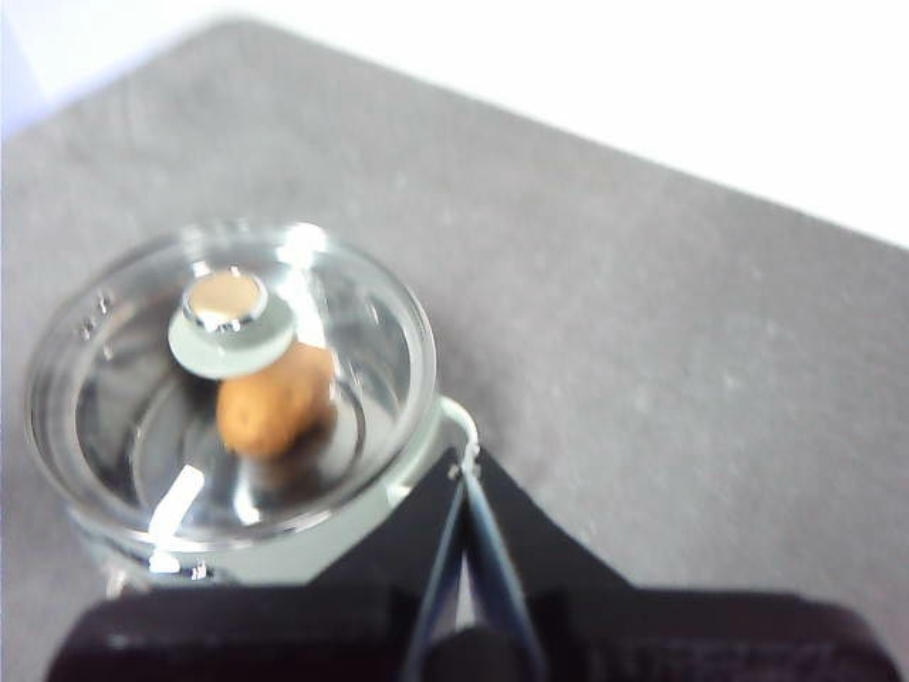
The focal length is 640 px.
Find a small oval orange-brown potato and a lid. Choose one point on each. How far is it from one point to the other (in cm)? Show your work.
Small oval orange-brown potato: pixel (270, 405), depth ≈ 42.8 cm
Lid: pixel (124, 415), depth ≈ 43.5 cm
Difference in the image plane ≈ 10.1 cm
Depth difference = 43.5 − 42.8 = 0.7 cm
Total distance = √(difference in the image plane² + depth difference²) = √(10.1² + 0.7²) = 10.1 cm
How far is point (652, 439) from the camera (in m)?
0.54
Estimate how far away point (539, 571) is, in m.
0.08
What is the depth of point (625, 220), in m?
0.71
